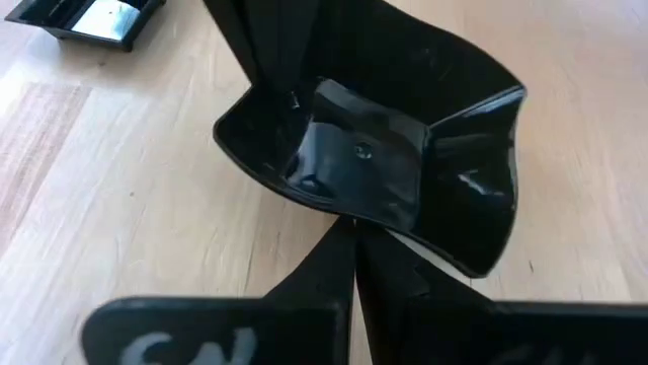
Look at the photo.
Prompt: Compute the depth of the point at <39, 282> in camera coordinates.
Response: 121 millimeters

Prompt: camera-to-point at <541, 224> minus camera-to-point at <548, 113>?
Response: -26 millimeters

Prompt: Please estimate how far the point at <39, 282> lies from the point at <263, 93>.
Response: 108 millimeters

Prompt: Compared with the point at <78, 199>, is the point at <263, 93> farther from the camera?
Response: no

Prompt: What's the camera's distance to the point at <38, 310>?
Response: 116 millimeters

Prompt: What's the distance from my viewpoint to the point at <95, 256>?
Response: 125 millimeters

